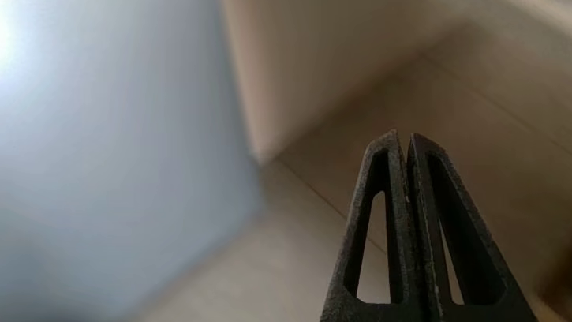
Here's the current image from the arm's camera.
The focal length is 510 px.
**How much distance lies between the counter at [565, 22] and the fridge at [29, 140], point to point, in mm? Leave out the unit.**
674

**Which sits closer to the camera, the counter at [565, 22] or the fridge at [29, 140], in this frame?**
counter

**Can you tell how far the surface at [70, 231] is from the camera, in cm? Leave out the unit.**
88.6

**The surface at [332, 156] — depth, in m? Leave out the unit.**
1.363

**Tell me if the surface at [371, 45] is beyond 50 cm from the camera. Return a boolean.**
true

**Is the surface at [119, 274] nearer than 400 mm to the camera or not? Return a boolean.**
false

